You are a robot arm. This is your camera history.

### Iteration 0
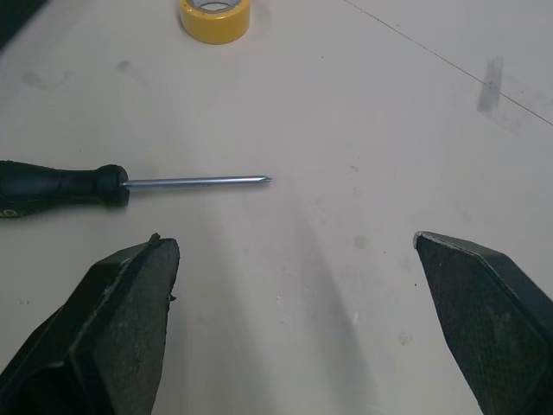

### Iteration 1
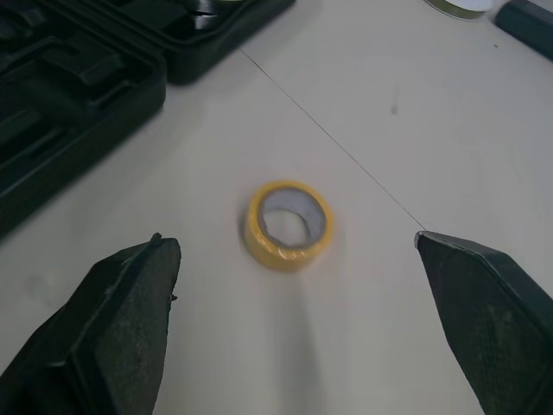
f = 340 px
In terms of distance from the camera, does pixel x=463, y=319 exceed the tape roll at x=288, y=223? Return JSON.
{"result": false}
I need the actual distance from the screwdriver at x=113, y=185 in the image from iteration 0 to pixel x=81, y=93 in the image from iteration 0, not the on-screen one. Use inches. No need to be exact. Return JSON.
{"result_in": 2}
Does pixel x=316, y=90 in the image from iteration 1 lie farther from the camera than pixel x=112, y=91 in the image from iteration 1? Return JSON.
{"result": true}
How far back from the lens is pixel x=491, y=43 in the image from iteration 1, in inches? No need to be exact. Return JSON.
{"result_in": 12}
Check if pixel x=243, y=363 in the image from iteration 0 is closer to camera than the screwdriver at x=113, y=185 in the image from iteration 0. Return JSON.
{"result": true}
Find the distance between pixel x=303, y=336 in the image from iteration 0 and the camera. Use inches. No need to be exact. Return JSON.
{"result_in": 5}
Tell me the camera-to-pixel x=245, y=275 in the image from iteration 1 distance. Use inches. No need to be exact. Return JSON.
{"result_in": 6}
